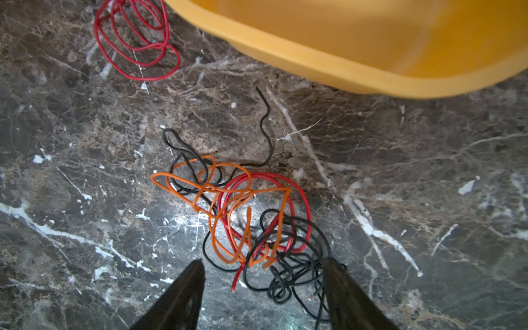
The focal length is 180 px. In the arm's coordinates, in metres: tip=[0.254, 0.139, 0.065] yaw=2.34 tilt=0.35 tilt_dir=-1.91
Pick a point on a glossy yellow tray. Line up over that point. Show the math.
Glossy yellow tray: pixel (407, 48)
Spot straight below the gripper: (272, 223)
Offset right in the picture ≈ 0.082 m
Offset up in the picture ≈ 0.112 m
Picture right, in the arm's axes = (cos(yaw), sin(yaw)) = (cos(2.34), sin(2.34)) = (-0.696, 0.718)
Picture up, in the arm's axes = (-sin(yaw), cos(yaw)) = (-0.718, -0.696)
Move = offset right × picture right + offset up × picture up = 0.082 × (-0.696, 0.718) + 0.112 × (-0.718, -0.696) = (-0.137, -0.019) m
Target = tip + move = (0.254, 0.139) + (-0.137, -0.019) = (0.117, 0.120) m
Distance to move = √((-0.137)² + (-0.019)²) = 0.138 m
Lined up before the move (within 0.02 m)? 0.138 ≥ 0.02, so no
